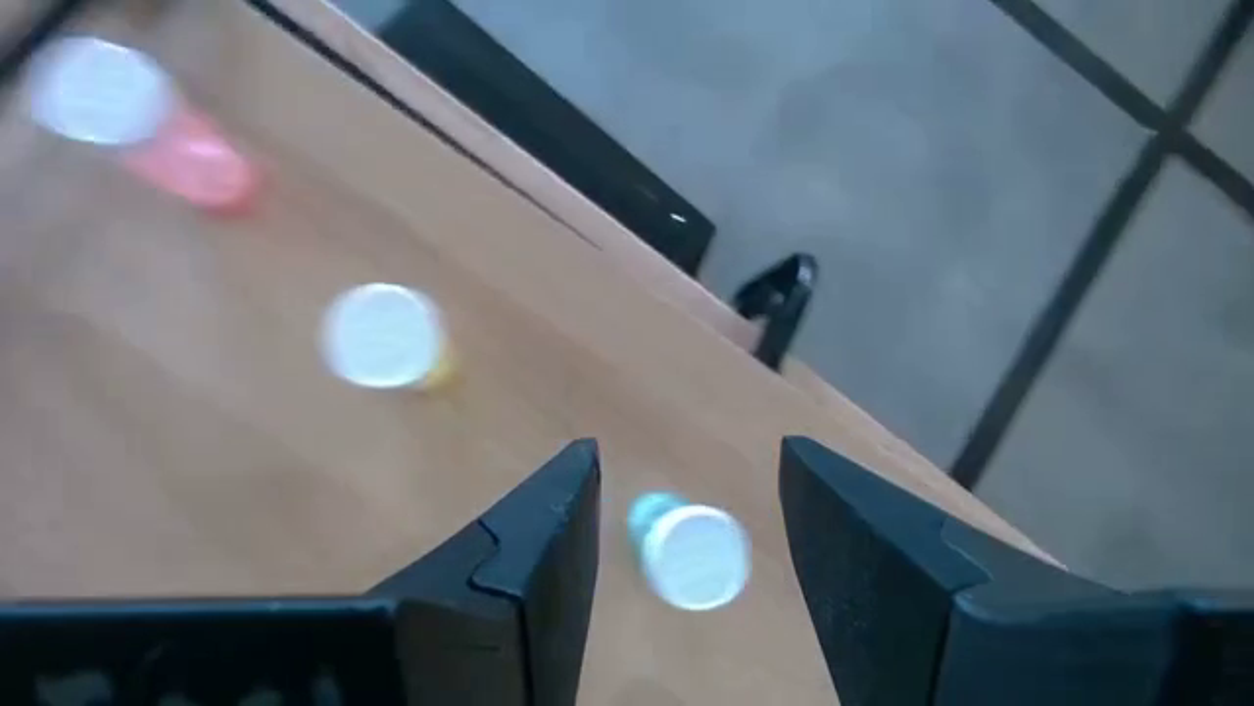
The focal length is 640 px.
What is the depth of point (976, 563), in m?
0.06
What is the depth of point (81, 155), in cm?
20.8
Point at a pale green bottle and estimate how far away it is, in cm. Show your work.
Pixel: (690, 554)
Opposite edges: (689, 503), (689, 608)
Span in pixels = 608 − 503 = 105 px
Real span ≈ 2.7 cm
Distance = focal length × real span / span in pixels = 640 × 2.7 / 105 = 16.5 cm
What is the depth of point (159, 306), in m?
0.21
